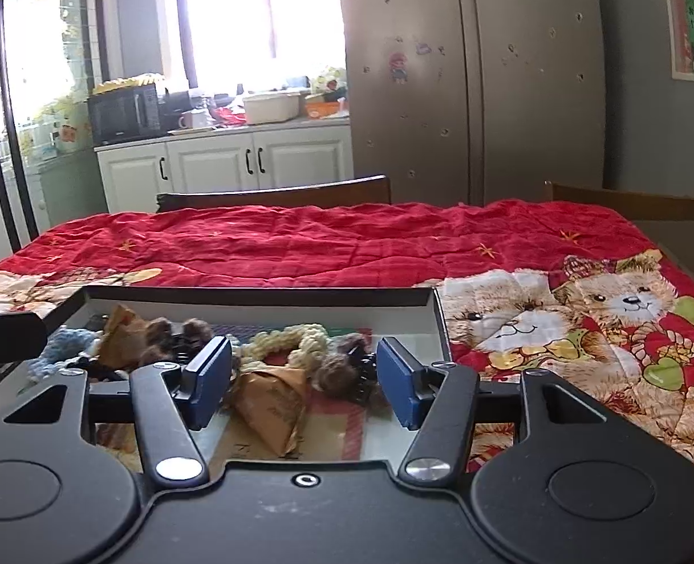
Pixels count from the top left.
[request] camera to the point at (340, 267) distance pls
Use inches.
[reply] around 17.7 in
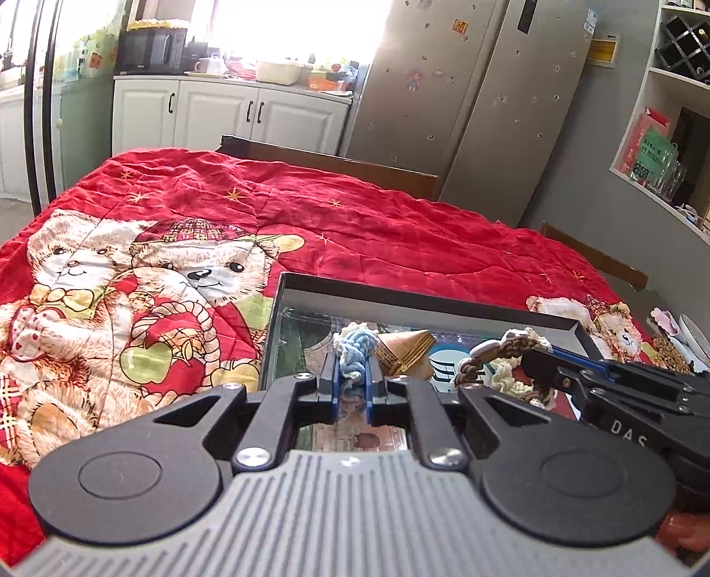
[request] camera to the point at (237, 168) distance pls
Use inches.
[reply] around 17.1 in
